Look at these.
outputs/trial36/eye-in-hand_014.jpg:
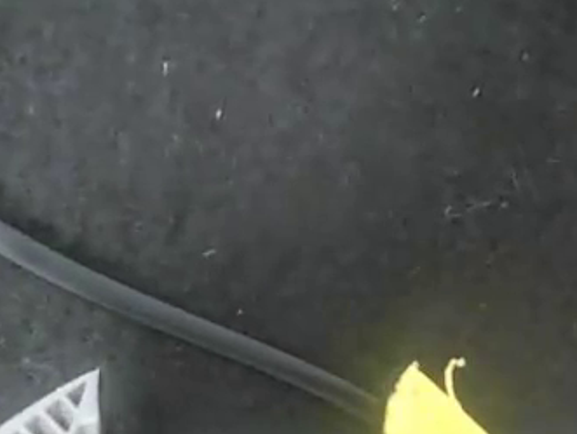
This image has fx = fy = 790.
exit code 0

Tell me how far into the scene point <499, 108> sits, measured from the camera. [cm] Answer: 14.1
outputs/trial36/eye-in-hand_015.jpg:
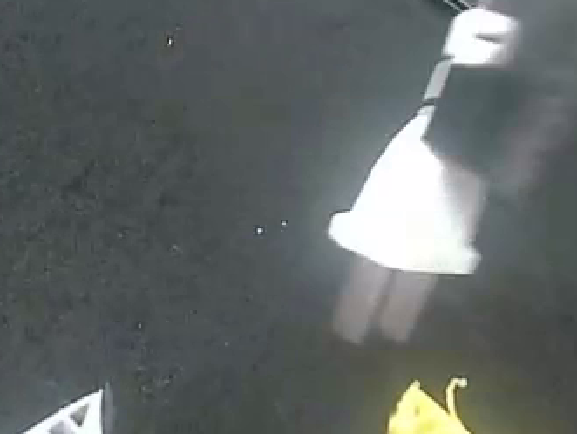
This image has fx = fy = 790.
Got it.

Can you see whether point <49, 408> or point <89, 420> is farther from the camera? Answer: point <49, 408>
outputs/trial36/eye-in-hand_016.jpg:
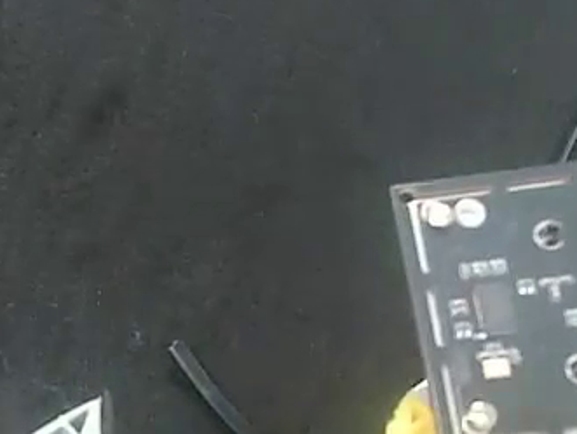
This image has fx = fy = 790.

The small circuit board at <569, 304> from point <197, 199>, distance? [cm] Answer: 14.6
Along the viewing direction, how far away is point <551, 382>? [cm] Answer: 10.9
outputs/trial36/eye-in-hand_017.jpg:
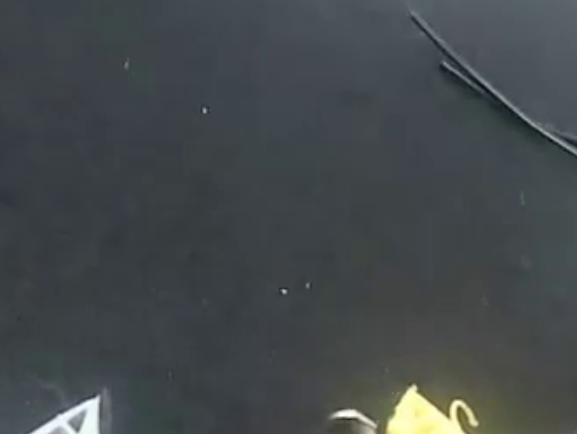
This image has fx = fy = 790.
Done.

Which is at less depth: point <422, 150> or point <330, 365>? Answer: point <330, 365>
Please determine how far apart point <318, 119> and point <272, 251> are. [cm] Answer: 7.7
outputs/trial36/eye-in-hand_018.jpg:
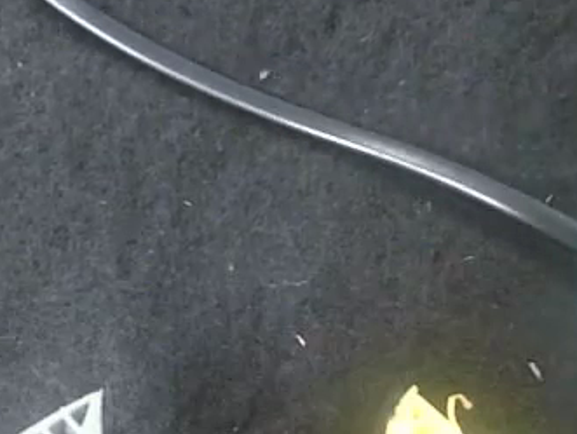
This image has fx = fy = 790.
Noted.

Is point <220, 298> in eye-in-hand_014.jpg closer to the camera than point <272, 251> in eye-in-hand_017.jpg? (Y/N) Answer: Y
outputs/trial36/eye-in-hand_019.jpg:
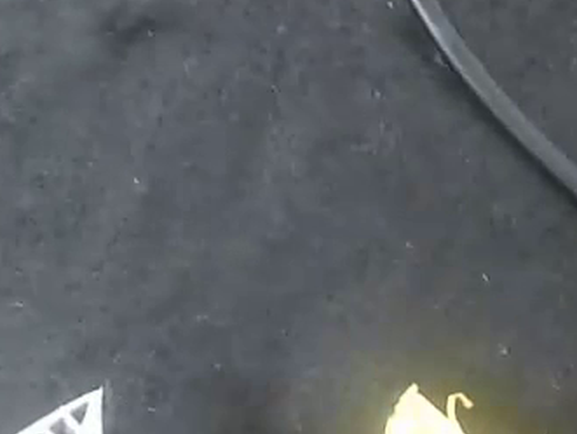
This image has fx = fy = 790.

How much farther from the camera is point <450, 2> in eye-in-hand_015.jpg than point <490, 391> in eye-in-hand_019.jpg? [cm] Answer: 21.4
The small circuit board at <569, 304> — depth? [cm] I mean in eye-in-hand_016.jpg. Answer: 11.1
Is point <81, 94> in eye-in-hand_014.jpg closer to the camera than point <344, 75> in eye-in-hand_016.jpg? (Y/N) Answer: Y
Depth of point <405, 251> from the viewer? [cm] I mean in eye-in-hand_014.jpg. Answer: 14.0
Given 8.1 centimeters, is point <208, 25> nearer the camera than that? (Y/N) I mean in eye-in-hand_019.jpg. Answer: N
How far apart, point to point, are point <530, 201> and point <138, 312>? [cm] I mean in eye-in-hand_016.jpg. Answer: 12.6
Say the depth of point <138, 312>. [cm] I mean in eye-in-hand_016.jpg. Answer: 21.4
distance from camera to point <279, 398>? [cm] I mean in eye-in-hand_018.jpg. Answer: 14.3
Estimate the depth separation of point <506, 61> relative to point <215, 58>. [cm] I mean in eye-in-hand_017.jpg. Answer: 6.3
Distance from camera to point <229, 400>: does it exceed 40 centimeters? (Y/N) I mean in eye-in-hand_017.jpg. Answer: N
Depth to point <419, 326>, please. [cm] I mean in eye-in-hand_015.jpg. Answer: 25.9
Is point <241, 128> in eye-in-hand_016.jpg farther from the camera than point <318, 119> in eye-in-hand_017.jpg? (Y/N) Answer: N
